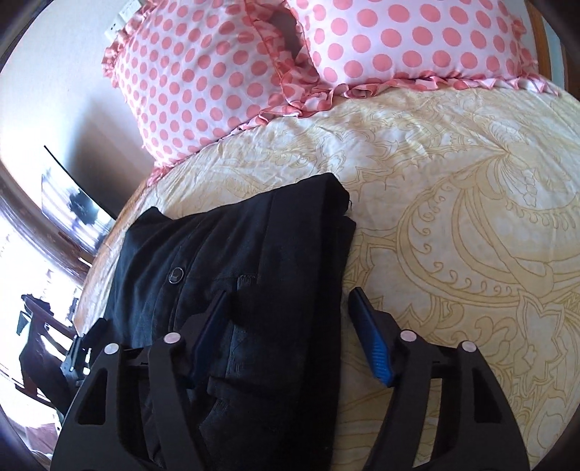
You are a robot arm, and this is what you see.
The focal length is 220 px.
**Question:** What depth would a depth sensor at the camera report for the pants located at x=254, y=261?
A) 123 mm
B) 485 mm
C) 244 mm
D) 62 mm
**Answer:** A

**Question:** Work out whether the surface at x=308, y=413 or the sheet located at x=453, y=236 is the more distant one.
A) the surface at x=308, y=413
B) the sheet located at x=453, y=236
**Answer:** B

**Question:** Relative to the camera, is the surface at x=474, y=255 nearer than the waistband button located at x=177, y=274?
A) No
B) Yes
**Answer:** B

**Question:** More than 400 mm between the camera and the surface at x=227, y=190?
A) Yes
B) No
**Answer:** B

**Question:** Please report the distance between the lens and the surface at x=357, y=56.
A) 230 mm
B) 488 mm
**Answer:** A

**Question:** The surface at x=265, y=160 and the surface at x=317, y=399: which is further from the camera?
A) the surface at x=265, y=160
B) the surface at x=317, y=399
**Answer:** A

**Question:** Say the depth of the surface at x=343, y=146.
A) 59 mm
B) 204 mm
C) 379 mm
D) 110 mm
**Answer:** B

